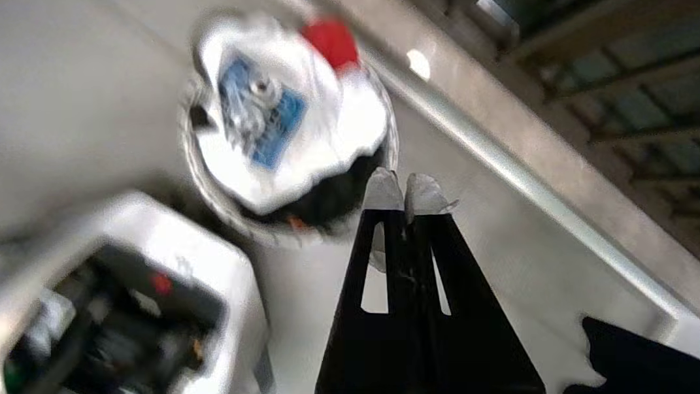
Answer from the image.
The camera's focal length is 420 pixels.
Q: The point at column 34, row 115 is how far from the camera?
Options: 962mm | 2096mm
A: 962mm
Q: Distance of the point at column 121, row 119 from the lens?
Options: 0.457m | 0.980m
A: 0.980m
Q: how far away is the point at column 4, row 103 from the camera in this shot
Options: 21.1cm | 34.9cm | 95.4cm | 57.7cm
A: 95.4cm
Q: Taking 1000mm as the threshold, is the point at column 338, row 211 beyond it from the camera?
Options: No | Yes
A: No
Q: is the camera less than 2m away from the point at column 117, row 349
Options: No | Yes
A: Yes
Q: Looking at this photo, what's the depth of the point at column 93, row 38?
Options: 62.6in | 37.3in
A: 37.3in
